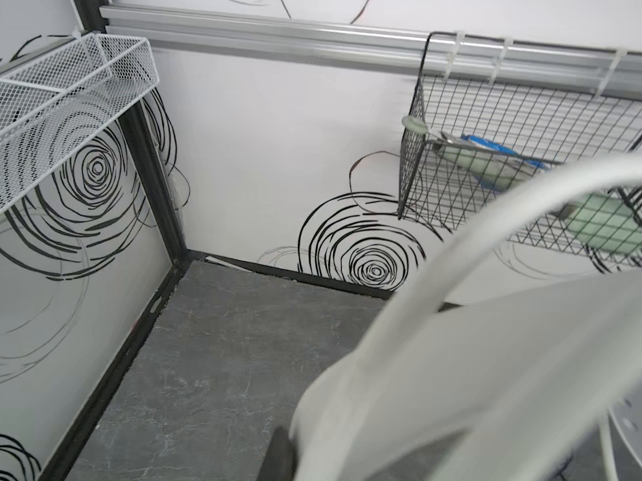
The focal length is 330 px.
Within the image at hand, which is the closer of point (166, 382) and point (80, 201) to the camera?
point (80, 201)

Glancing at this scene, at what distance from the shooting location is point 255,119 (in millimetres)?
531

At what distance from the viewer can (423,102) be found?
1.322 ft

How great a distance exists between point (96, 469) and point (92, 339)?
0.610ft

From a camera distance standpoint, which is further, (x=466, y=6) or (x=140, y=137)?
(x=140, y=137)

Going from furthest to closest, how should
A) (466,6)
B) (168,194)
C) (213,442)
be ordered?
(168,194) → (213,442) → (466,6)

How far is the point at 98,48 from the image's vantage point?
410mm

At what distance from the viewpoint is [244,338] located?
0.58 metres

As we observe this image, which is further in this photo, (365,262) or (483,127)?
(365,262)

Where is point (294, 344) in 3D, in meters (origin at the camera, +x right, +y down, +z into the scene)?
(-0.048, 0.173, 0.582)

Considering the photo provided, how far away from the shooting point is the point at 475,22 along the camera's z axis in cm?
39.4

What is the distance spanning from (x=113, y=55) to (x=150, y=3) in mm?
88

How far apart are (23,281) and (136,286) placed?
0.745 ft

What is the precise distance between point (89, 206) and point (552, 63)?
0.62m

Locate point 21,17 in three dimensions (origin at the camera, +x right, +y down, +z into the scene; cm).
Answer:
(-33.5, -23.2, 35.8)

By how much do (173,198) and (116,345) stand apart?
28.5cm

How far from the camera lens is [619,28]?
37.5 centimetres

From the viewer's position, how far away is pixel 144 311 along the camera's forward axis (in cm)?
65.4

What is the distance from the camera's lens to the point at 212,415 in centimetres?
49.2

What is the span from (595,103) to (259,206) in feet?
1.65

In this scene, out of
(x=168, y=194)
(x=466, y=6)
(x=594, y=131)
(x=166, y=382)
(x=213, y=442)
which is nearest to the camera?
(x=466, y=6)

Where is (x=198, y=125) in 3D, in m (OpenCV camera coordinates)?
(-0.210, -0.182, 0.560)

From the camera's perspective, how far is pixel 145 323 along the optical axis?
61.4 centimetres
